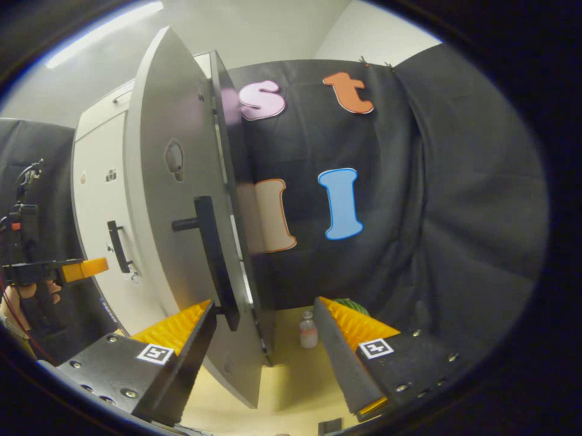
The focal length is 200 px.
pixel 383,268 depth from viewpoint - 77 cm.
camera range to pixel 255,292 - 37 cm.
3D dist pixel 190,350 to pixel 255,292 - 32 cm.
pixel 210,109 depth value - 28 cm.
